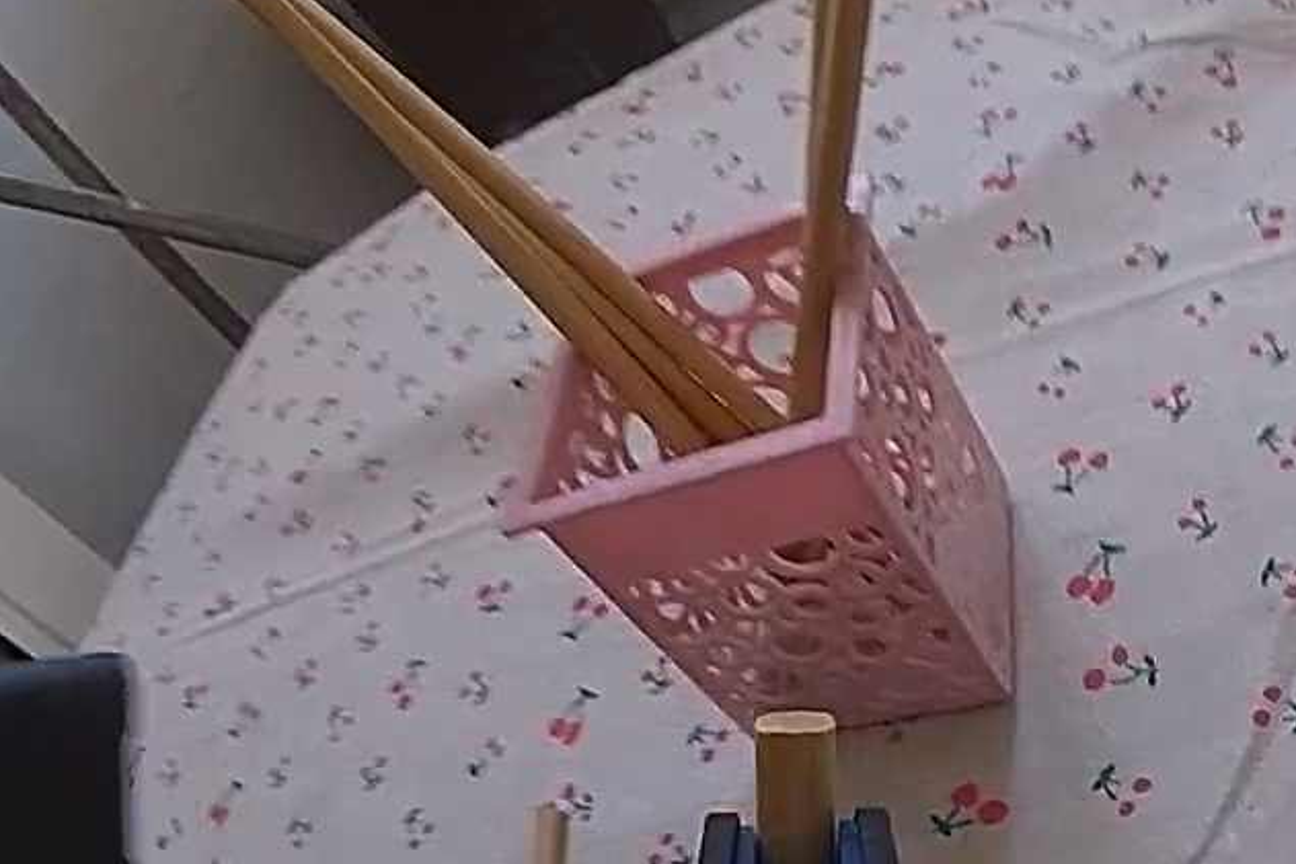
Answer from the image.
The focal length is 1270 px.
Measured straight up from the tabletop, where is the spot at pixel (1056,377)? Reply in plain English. It's 0 millimetres up.
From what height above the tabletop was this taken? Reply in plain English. It's 249 millimetres up.
